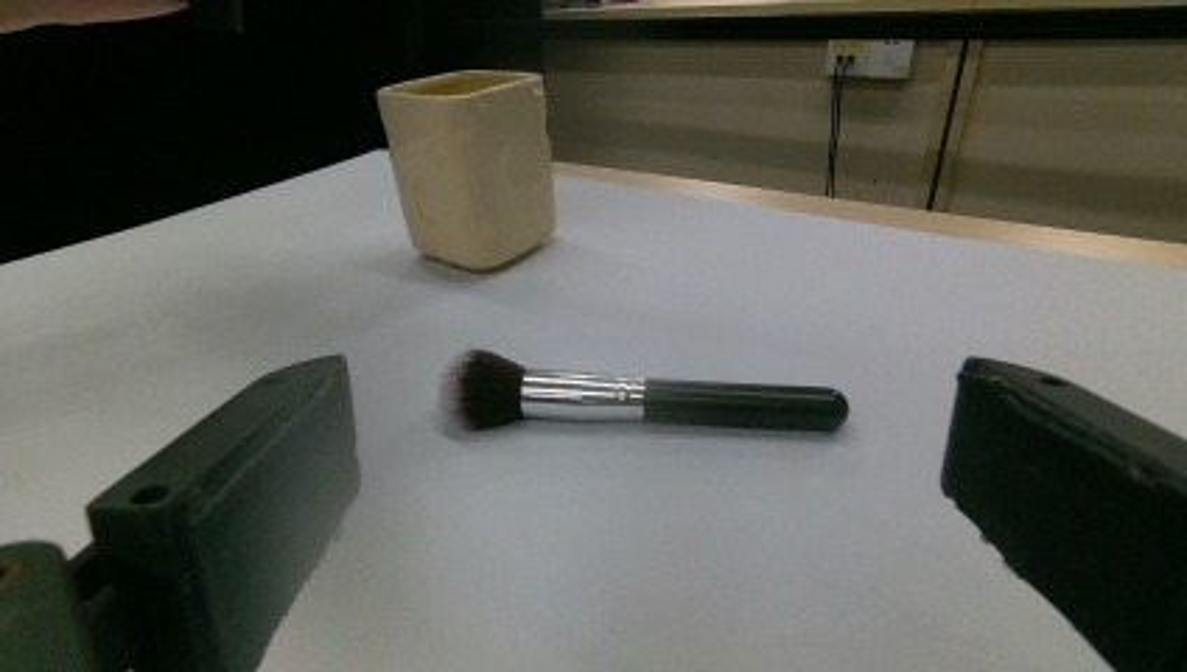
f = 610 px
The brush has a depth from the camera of 9.8 inches.
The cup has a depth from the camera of 13.1 inches.
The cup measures 3.8 inches across.
